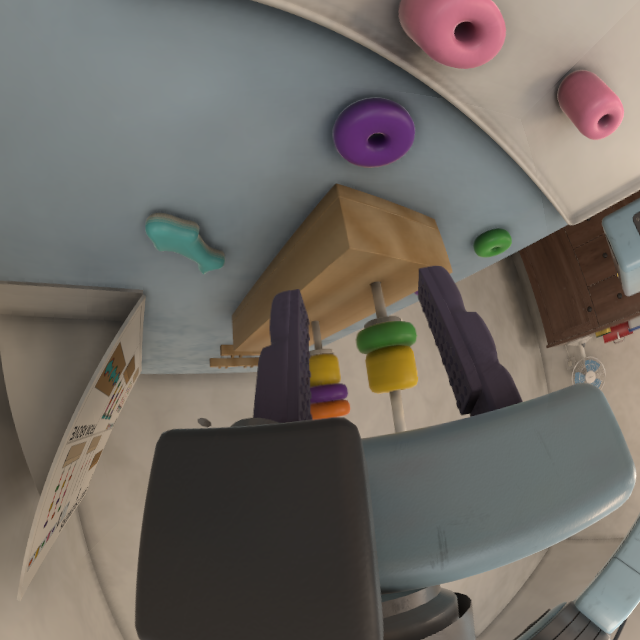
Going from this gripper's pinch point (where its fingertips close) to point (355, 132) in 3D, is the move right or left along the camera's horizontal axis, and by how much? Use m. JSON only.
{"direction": "right", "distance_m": 0.019}

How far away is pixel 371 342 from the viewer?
14.9cm

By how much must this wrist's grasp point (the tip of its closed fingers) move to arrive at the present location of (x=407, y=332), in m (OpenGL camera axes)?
(0.050, -0.013, -0.028)

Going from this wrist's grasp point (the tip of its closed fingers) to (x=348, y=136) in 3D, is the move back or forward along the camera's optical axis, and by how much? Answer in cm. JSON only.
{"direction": "back", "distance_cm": 2.1}

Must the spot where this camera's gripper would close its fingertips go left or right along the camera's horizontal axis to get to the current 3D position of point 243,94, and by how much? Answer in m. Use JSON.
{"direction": "left", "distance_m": 0.022}

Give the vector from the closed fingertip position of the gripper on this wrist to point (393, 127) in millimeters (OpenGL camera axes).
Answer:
(34, 66, 24)

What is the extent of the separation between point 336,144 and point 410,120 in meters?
0.031

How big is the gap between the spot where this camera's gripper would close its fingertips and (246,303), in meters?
0.155

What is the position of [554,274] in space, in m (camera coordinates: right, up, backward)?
(1.499, 0.291, -1.471)

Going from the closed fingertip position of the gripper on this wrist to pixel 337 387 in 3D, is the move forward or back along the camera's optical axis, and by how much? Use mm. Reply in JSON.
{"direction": "forward", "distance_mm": 86}

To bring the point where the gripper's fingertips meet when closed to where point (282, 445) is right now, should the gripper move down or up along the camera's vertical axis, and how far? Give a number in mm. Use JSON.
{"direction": "down", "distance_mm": 23}

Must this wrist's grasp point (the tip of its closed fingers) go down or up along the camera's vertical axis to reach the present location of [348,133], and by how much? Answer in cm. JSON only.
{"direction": "up", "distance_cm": 6.3}

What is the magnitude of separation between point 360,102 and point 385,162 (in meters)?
0.031

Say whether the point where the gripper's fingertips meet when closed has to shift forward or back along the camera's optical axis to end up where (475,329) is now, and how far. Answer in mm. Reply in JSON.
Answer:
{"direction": "back", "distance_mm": 37}

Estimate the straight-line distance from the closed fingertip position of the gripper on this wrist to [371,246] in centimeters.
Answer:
4.4

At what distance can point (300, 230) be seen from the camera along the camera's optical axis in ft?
0.562

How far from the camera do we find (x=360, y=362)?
964 millimetres

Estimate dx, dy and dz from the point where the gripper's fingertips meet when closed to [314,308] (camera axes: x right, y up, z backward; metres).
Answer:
(0.002, 0.001, -0.083)

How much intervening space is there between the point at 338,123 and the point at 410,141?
3.0cm

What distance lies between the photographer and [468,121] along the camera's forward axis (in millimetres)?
101
